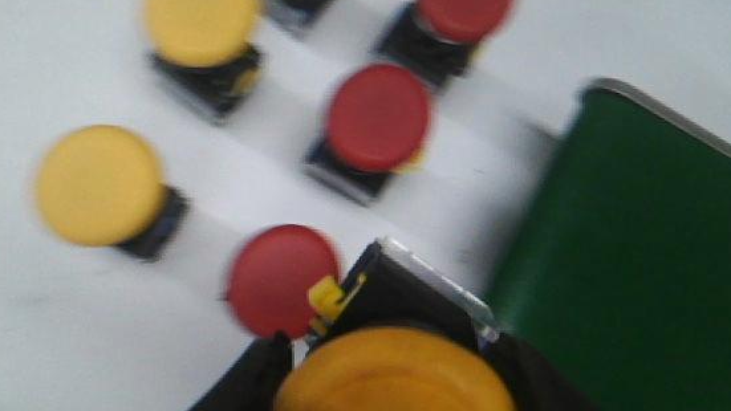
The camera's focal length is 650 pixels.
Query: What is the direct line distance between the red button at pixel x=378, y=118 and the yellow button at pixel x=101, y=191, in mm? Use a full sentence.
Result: The segment joining the red button at pixel x=378, y=118 and the yellow button at pixel x=101, y=191 has a length of 91 mm.
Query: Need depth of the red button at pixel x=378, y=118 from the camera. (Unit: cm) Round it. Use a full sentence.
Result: The red button at pixel x=378, y=118 is at a depth of 22 cm.
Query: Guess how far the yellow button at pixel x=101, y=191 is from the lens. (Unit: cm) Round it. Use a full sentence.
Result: The yellow button at pixel x=101, y=191 is at a depth of 20 cm.
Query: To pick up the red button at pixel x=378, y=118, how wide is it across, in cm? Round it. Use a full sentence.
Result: The breadth of the red button at pixel x=378, y=118 is about 3 cm.
